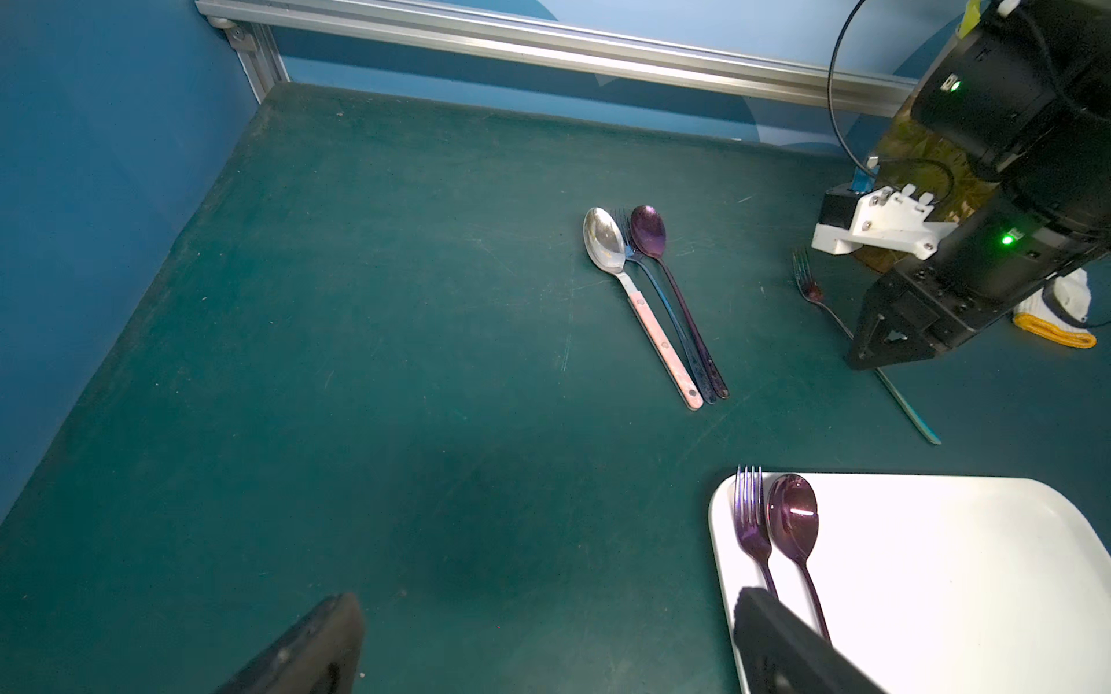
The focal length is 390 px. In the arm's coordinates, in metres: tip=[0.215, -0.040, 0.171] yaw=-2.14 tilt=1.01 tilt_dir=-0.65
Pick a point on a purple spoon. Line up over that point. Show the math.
Purple spoon: pixel (646, 222)
Going straight down, the gripper lands at: (515, 605)
Offset right in the picture ≈ 0.115 m
Offset up in the picture ≈ 0.309 m
Picture right, in the arm's axes = (cos(yaw), sin(yaw)) = (cos(-2.14), sin(-2.14)) = (-0.539, -0.842)
Picture up, in the arm's axes = (-sin(yaw), cos(yaw)) = (0.842, -0.539)
Move = offset right * picture right + offset up * picture up = 0.115 * (-0.539, -0.842) + 0.309 * (0.842, -0.539) = (0.198, -0.263) m
Target = tip + move = (0.215, -0.040) + (0.198, -0.263) = (0.413, -0.303) m
Distance to move = sqrt(0.198^2 + (-0.263)^2) = 0.329 m
Lined up before the move (within 0.02 m)? 0.329 >= 0.02, so no
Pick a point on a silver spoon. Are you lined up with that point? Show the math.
Silver spoon: pixel (603, 239)
Going straight down, the gripper lands at: (515, 605)
Offset right in the picture ≈ 0.072 m
Offset up in the picture ≈ 0.286 m
Picture right, in the arm's axes = (cos(yaw), sin(yaw)) = (cos(-2.14), sin(-2.14)) = (-0.539, -0.842)
Picture up, in the arm's axes = (-sin(yaw), cos(yaw)) = (0.842, -0.539)
Move = offset right * picture right + offset up * picture up = 0.072 * (-0.539, -0.842) + 0.286 * (0.842, -0.539) = (0.202, -0.215) m
Target = tip + move = (0.215, -0.040) + (0.202, -0.215) = (0.417, -0.255) m
Distance to move = sqrt(0.202^2 + (-0.215)^2) = 0.295 m
Lined up (within 0.02 m)? 0.295 >= 0.02, so no
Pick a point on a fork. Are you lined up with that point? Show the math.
Fork: pixel (804, 278)
Going straight down, the gripper lands at: (515, 605)
Offset right in the picture ≈ 0.286 m
Offset up in the picture ≈ 0.276 m
Picture right, in the arm's axes = (cos(yaw), sin(yaw)) = (cos(-2.14), sin(-2.14)) = (-0.539, -0.842)
Picture up, in the arm's axes = (-sin(yaw), cos(yaw)) = (0.842, -0.539)
Move = offset right * picture right + offset up * picture up = 0.286 * (-0.539, -0.842) + 0.276 * (0.842, -0.539) = (0.078, -0.390) m
Target = tip + move = (0.215, -0.040) + (0.078, -0.390) = (0.293, -0.430) m
Distance to move = sqrt(0.078^2 + (-0.390)^2) = 0.398 m
Lined up (within 0.02 m)? 0.398 >= 0.02, so no
